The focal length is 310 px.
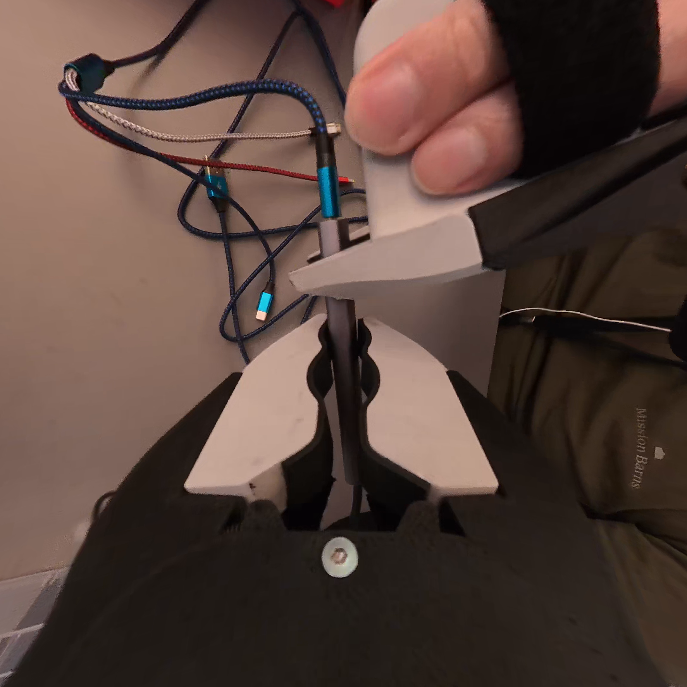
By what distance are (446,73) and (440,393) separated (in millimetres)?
70

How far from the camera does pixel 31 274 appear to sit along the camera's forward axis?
0.194 meters

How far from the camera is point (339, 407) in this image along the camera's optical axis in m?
0.125

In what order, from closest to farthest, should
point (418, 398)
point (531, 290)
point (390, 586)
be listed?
1. point (390, 586)
2. point (418, 398)
3. point (531, 290)

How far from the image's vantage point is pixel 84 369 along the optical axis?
0.209 meters

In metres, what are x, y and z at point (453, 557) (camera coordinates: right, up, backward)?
(0.018, -0.034, -0.050)

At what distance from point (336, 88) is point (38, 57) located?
0.611 feet

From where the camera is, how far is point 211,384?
0.239m

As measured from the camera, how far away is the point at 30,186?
0.621 feet

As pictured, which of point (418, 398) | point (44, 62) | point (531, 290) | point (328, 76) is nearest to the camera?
point (418, 398)

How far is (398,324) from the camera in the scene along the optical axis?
0.958 ft

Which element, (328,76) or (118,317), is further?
(328,76)

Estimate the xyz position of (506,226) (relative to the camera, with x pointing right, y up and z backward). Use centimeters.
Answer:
(3.5, 2.5, -6.5)

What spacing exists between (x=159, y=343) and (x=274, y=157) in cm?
16.1

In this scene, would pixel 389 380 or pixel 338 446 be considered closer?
pixel 389 380

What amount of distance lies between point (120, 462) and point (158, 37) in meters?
0.284

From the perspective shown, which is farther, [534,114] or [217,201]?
[217,201]

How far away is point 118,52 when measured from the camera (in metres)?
0.196

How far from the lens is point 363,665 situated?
4.0cm

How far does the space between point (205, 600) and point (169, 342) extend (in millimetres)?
210

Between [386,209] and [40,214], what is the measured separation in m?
0.230

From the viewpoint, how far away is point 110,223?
0.205 meters

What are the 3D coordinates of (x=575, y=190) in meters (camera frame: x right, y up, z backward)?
(0.046, 0.030, -0.060)
